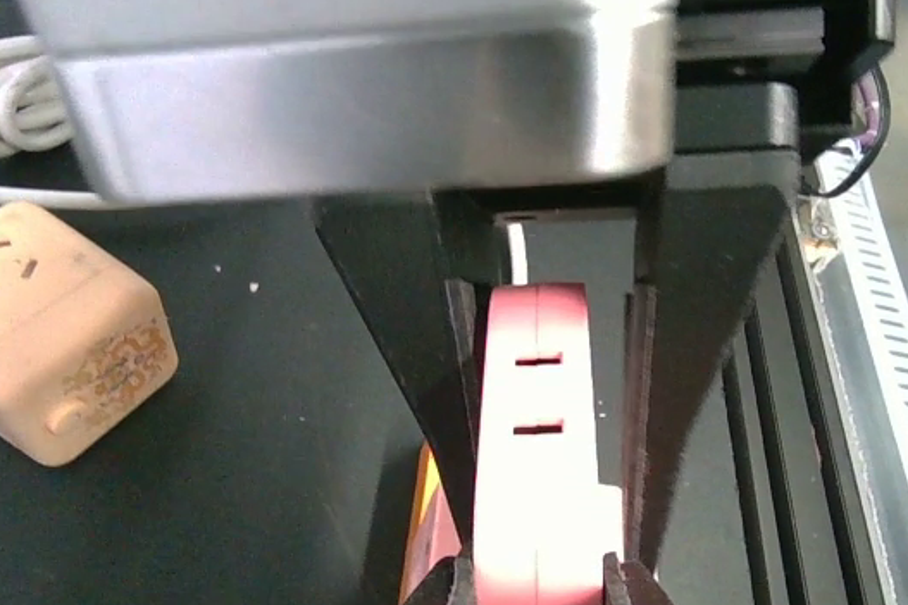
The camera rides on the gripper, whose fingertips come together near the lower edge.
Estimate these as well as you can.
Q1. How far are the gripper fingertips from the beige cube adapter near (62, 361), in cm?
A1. 18.0 centimetres

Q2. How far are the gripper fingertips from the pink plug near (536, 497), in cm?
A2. 1.8 centimetres

